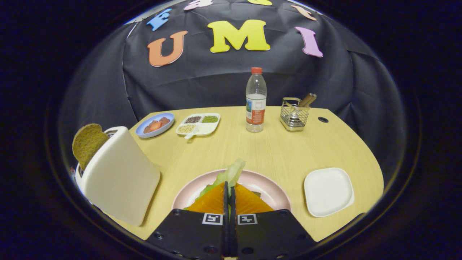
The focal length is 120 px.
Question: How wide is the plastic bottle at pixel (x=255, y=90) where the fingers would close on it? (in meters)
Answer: 0.058 m

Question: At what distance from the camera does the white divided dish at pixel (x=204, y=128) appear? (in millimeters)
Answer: 413 mm

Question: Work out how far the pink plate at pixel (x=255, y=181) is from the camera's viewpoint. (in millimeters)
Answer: 206 mm

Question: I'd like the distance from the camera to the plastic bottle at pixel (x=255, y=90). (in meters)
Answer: 0.307 m

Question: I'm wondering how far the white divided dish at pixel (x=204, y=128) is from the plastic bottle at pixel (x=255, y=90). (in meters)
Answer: 0.233 m

